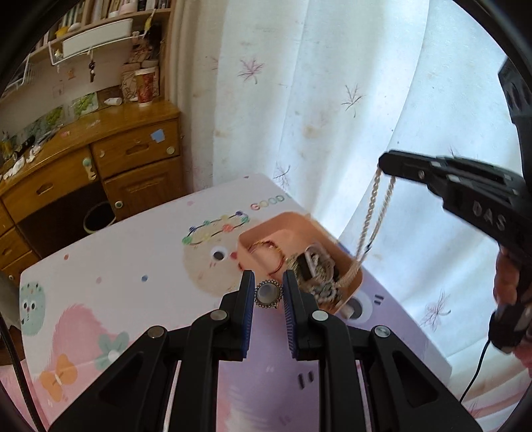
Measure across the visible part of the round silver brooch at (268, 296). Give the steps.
Real span ≈ 1.8 cm
Opposite edges: (268, 279), (268, 308)
Span in pixels = 308 − 279 = 29 px
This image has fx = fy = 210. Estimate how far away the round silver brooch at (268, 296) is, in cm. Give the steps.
Depth = focal length × real span ÷ span in pixels = 210 × 1.8 ÷ 29 = 13.0 cm
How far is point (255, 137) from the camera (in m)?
0.457
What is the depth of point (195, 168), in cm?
67.6
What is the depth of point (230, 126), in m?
0.415
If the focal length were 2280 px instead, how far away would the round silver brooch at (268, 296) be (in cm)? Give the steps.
Depth = focal length × real span ÷ span in pixels = 2280 × 1.8 ÷ 29 = 141.5 cm
